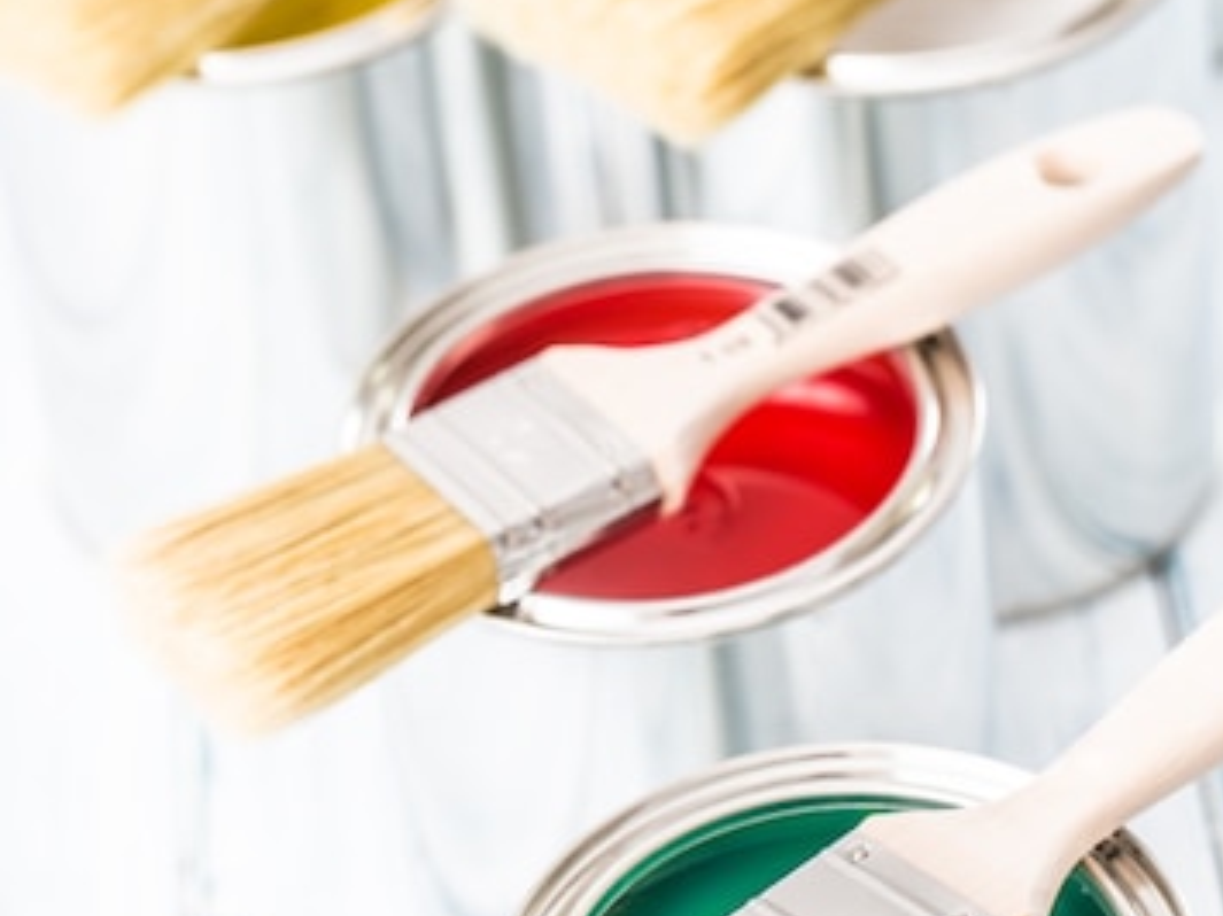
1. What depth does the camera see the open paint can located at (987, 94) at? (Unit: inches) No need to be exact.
44 inches
